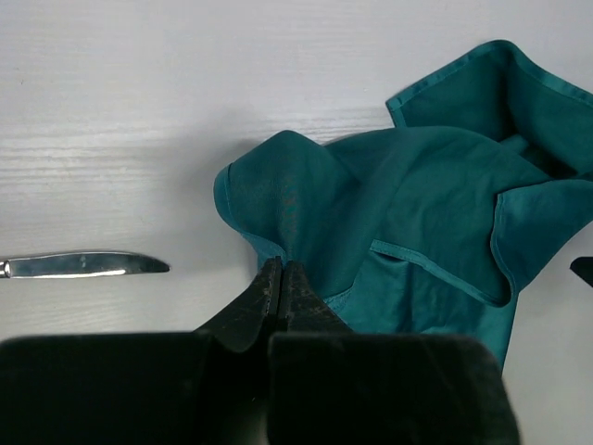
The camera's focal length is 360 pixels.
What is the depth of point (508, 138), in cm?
30.8
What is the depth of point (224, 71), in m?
0.240
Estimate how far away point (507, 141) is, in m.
0.306
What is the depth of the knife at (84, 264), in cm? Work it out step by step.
Real size ≈ 1.7 cm
Edge pixels: (84, 251), (84, 276)
Size in the image = 276 - 251 = 25 px
Depth = focal length · real size / size in the image = 360 · 1.7 / 25 = 24.5 cm
